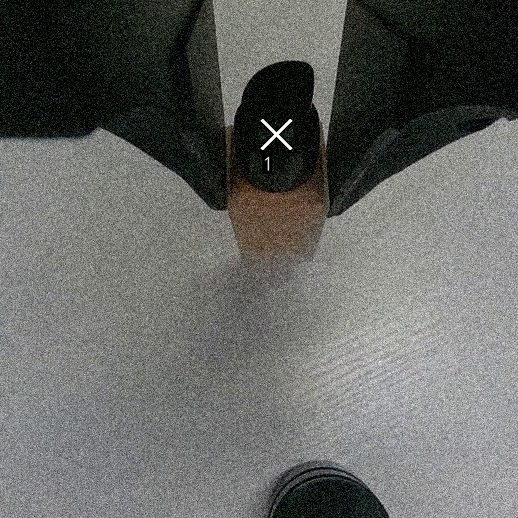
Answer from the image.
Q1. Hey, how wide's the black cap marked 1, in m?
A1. approx. 0.02 meters

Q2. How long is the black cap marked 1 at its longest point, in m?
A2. approx. 0.03 meters

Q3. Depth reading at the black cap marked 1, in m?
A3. approx. 0.10 meters

